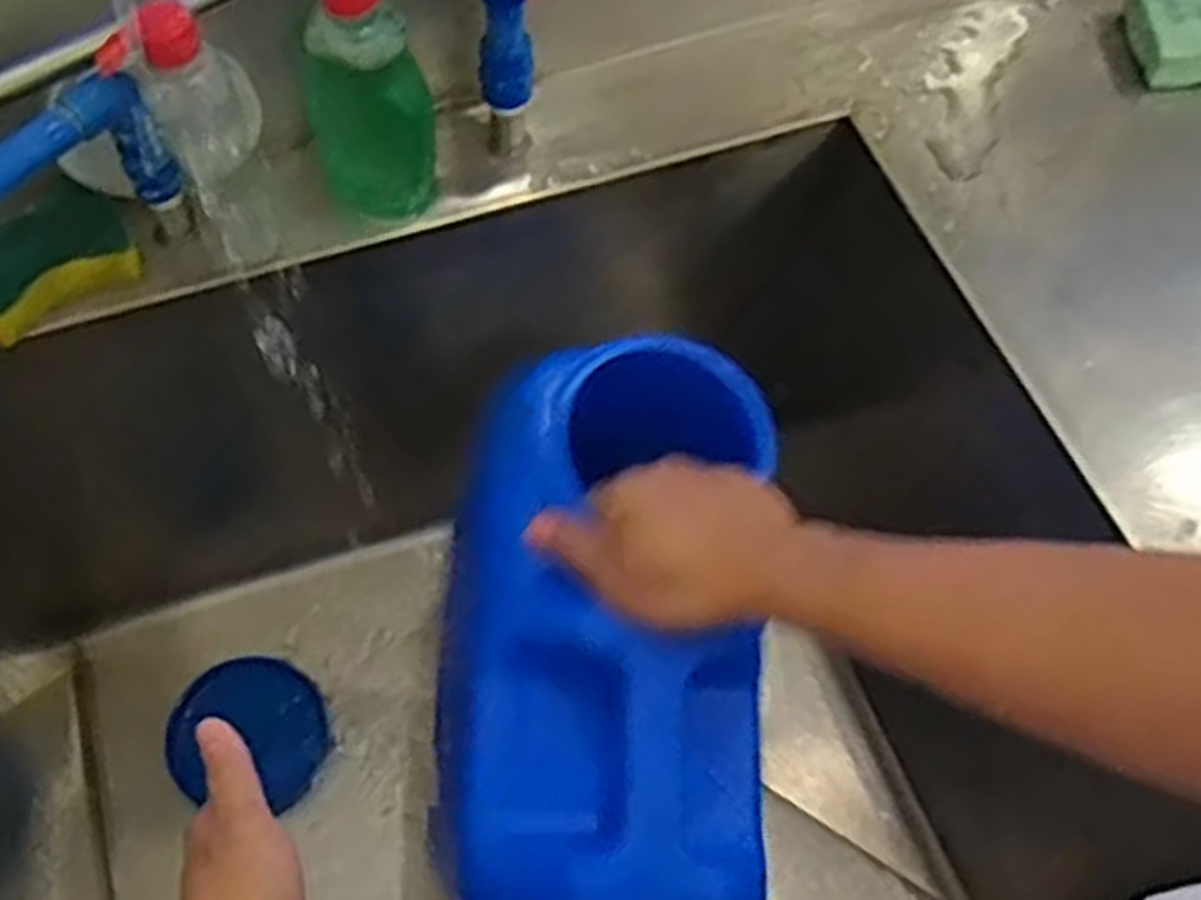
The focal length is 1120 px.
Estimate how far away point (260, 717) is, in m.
0.853
